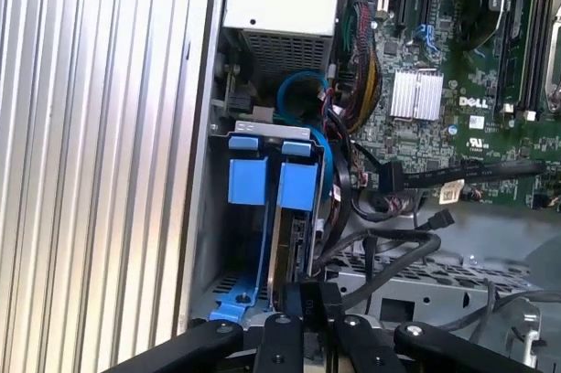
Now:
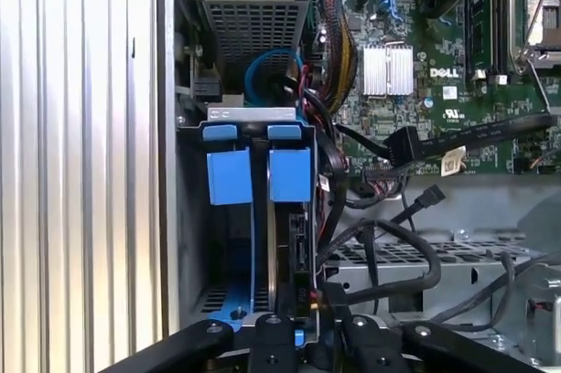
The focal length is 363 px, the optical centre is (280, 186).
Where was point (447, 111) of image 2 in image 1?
[472, 140]
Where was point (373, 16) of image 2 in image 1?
[410, 42]
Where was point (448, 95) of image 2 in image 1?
[475, 124]
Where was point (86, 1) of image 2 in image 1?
[153, 7]
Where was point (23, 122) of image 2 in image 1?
[88, 108]
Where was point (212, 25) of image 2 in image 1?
[251, 48]
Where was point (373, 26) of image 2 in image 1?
[409, 51]
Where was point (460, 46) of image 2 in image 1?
[494, 77]
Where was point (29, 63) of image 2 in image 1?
[100, 57]
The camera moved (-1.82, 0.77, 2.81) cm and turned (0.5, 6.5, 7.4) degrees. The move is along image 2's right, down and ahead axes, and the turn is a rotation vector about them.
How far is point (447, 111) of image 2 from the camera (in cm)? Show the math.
Match in image 1: (472, 140)
Lens distortion: small
Without the rotation = (472, 140) rotated by (-0.5, -6.5, -7.4) degrees = (415, 125)
Parallax in x = 415 - 447 = -32 px
Pixels from centre = 415 - 280 = 135 px
Depth = (focal length * move right - pixels from centre * move ahead) / parallax = (363 * (-1.82) - 135 * 2.81) / (-32) = (-660.66 - 379.35) / (-32) = -1040.01 / (-32) = 32.5 cm
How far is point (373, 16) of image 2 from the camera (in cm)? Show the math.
Match in image 1: (410, 42)
Lens distortion: small
Without the rotation = (410, 42) rotated by (-0.5, -6.5, -7.4) degrees = (346, 38)
Parallax in x = 346 - 373 = -27 px
Pixels from centre = 346 - 280 = 66 px
Depth = (focal length * move right - pixels from centre * move ahead) / parallax = (363 * (-1.82) - 66 * 2.81) / (-27) = (-660.66 - 185.46) / (-27) = -846.12 / (-27) = 31.3 cm
